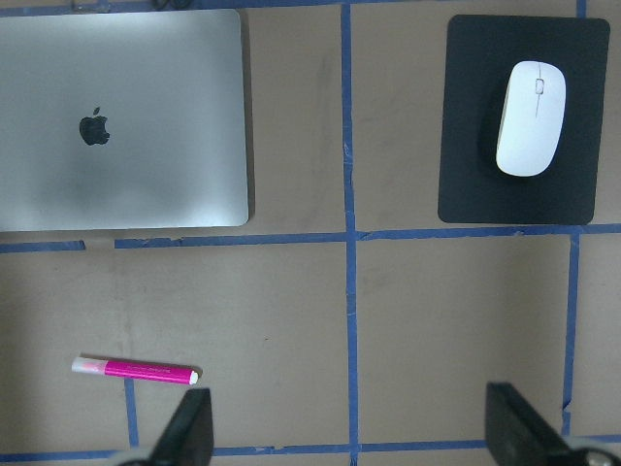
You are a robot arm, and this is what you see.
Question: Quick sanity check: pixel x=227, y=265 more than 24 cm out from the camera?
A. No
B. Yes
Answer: B

